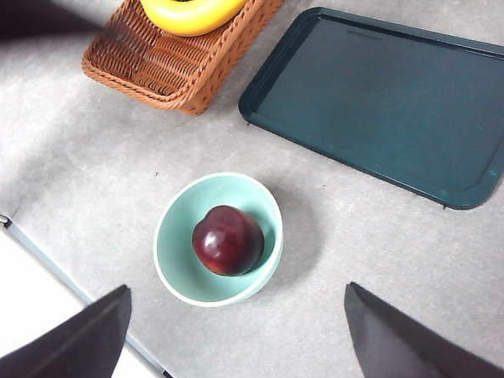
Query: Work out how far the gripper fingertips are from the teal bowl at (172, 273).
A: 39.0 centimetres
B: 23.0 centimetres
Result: B
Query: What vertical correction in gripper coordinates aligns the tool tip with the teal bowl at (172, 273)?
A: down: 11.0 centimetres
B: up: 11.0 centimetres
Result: A
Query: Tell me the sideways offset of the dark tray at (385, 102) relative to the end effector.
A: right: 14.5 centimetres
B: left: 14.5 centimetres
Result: A
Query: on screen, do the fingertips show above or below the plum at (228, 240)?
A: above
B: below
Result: B
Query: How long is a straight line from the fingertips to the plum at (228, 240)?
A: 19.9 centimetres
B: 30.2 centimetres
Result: A
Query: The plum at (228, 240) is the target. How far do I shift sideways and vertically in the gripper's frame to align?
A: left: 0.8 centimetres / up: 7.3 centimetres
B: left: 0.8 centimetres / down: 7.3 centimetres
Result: B
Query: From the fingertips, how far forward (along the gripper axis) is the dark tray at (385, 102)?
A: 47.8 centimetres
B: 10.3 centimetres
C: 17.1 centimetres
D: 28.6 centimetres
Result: D
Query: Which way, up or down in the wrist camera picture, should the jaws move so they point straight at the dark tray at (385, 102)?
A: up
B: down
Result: A
